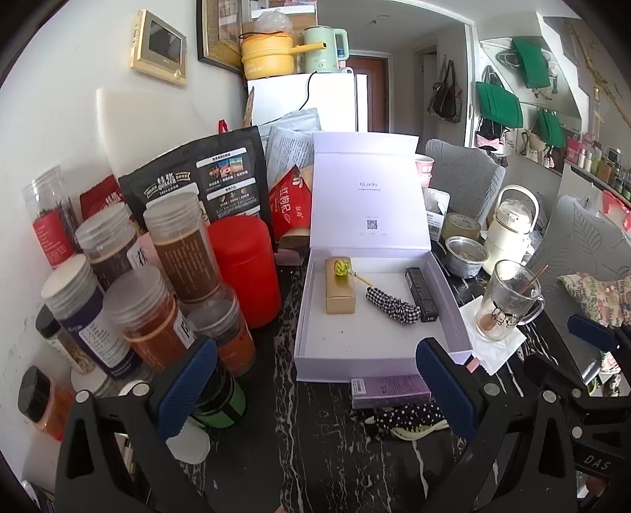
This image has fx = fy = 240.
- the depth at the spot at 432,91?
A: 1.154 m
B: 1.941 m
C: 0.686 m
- B
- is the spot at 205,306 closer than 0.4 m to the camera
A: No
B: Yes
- B
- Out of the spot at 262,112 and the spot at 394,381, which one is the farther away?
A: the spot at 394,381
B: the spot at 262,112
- B
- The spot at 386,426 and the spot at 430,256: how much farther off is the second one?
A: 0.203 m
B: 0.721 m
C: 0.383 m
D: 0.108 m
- A
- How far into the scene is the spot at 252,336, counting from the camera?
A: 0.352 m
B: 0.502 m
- A
